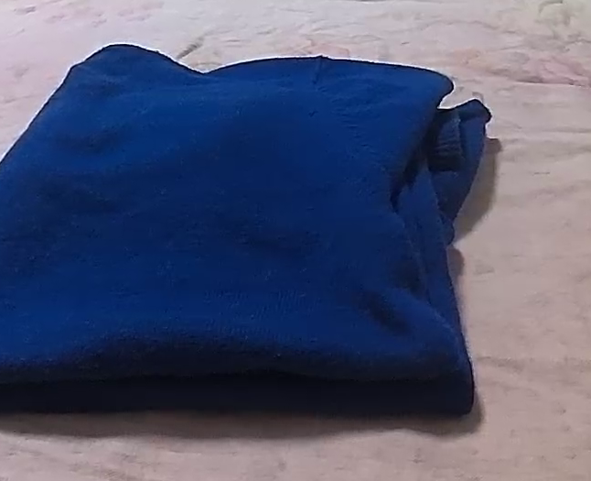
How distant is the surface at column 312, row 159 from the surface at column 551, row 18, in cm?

43.4 centimeters.

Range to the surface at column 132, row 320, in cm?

21.8 centimeters.

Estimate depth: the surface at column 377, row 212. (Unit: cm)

24.7 centimeters.

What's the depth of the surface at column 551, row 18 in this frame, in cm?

59.3 centimeters.

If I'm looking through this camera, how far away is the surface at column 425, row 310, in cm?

21.6 centimeters.

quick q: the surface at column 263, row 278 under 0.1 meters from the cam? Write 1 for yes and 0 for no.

0

